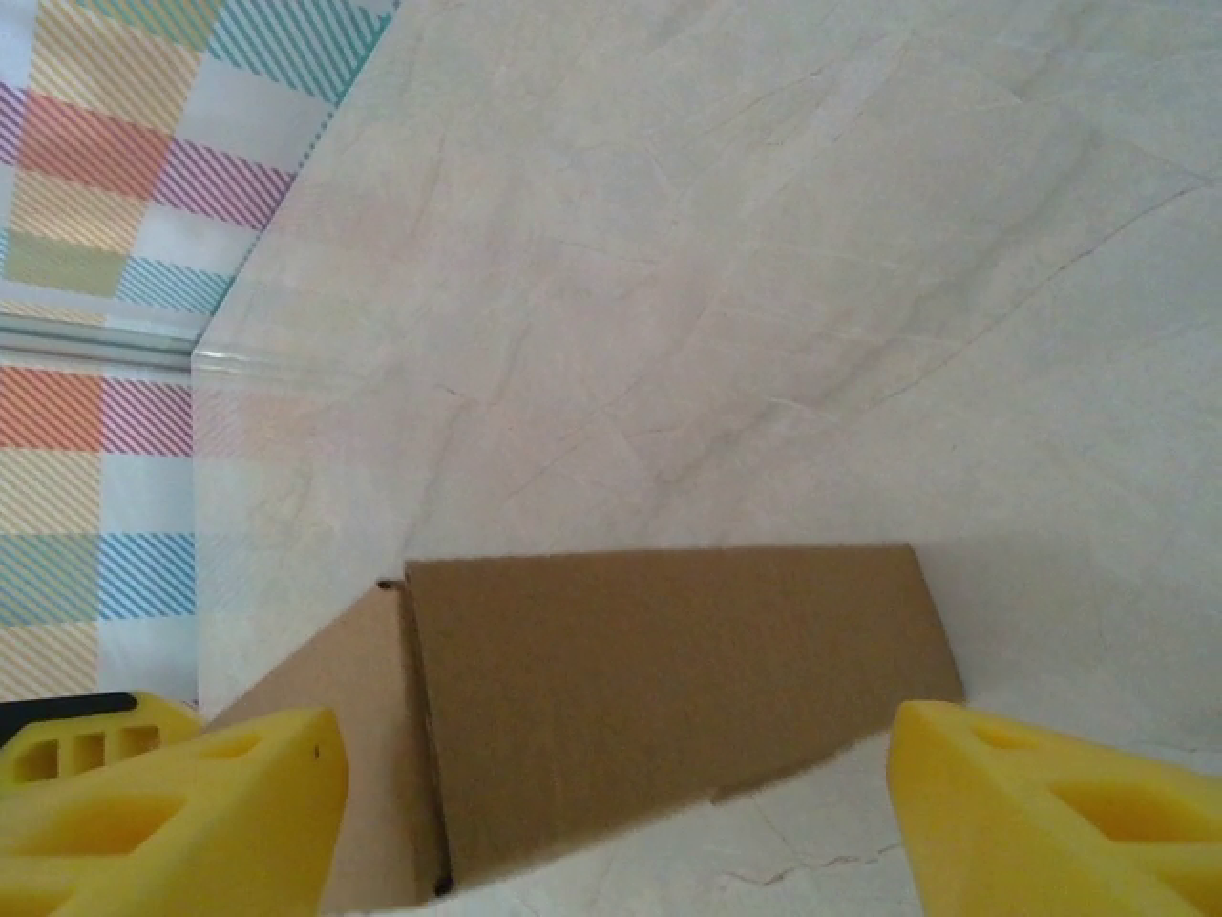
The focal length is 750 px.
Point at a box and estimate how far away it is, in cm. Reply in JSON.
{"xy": [531, 705], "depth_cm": 10.1}
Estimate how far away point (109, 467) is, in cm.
77.9
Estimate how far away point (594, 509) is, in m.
0.29
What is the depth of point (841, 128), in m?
0.21
